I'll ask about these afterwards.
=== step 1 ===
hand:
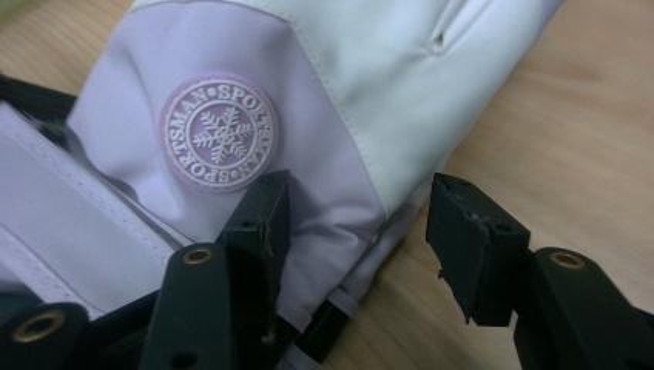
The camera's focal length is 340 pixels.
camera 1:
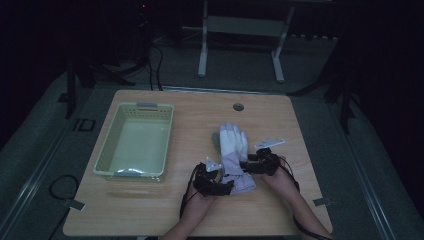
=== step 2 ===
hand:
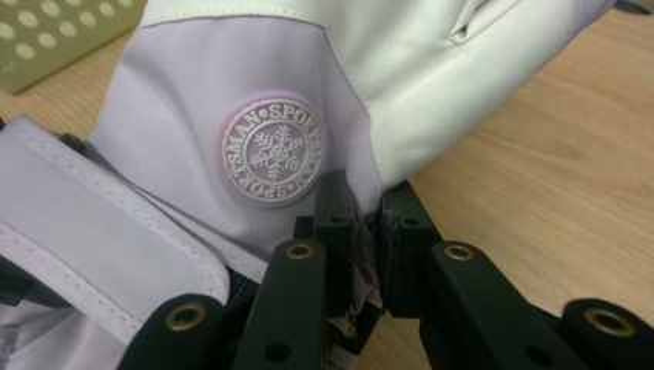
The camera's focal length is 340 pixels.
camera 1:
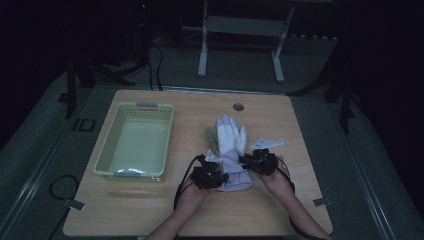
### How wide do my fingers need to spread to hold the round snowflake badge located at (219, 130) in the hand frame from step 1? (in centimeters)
2.9cm

